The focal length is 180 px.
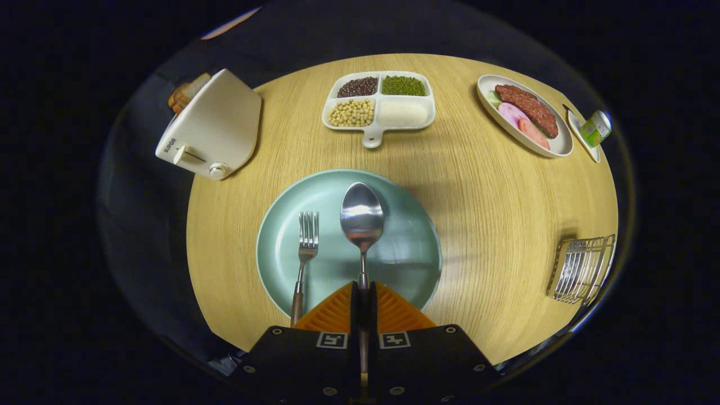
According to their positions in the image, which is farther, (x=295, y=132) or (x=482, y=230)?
(x=295, y=132)

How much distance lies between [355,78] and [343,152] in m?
0.192

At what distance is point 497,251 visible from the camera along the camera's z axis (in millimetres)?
173

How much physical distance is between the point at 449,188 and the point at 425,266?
0.107 meters

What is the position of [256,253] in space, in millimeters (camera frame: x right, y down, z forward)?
(-133, 62, 196)

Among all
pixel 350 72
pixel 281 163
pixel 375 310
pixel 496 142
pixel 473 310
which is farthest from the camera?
pixel 350 72

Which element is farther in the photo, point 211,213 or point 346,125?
point 211,213

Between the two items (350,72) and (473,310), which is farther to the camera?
(350,72)

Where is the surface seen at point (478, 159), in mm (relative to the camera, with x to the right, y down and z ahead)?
(148, -74, 197)

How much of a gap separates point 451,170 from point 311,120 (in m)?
0.236

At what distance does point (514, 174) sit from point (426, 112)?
0.510 feet

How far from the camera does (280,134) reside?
0.275 m

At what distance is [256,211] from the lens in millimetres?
251

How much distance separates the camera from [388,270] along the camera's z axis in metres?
0.188

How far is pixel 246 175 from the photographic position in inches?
10.69

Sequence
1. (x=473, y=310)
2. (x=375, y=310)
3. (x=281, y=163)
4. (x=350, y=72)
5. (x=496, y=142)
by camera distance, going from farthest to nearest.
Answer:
(x=350, y=72) > (x=281, y=163) > (x=496, y=142) > (x=473, y=310) > (x=375, y=310)

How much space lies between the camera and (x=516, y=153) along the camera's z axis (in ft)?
0.600

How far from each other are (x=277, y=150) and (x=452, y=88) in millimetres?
329

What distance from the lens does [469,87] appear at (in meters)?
0.219

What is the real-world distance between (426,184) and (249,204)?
0.866 ft

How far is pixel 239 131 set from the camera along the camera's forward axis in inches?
8.63

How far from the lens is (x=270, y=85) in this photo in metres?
0.337

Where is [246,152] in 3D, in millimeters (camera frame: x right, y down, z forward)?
(-197, -109, 249)
